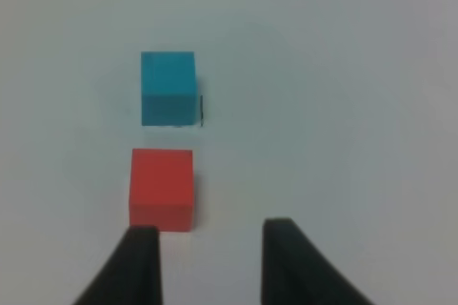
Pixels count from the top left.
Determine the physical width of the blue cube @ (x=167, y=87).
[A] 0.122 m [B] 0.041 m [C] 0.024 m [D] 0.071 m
B
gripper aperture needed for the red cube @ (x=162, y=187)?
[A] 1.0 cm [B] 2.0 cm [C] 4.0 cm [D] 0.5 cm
C
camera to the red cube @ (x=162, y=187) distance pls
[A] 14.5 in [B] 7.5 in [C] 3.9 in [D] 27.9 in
A
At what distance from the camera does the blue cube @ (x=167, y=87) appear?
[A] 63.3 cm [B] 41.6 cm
B
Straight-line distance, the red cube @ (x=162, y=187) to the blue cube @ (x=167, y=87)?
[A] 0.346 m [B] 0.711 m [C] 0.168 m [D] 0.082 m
D
